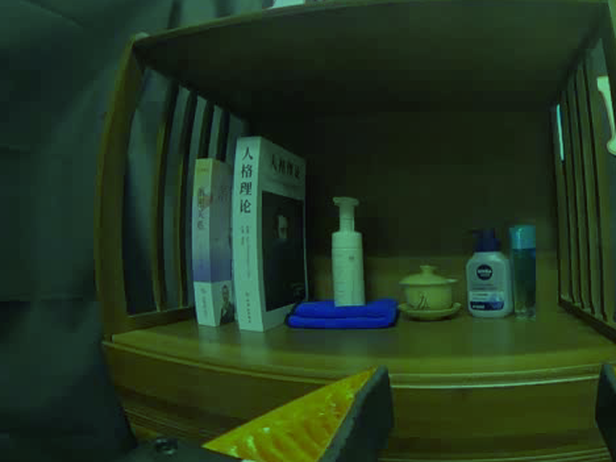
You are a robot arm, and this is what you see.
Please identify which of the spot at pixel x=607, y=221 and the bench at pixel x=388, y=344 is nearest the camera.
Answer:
the spot at pixel x=607, y=221
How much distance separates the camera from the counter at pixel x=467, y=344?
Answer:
15.9 inches
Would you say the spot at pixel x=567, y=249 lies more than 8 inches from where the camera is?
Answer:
yes
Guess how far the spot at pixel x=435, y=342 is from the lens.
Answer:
16.7 inches
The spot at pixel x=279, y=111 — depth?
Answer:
28.1 inches
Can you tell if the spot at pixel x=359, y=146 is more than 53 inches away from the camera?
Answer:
no
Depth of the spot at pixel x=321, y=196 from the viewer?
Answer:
28.7 inches
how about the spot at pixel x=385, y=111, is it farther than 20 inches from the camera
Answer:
yes
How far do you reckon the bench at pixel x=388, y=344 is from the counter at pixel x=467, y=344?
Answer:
3.2 inches
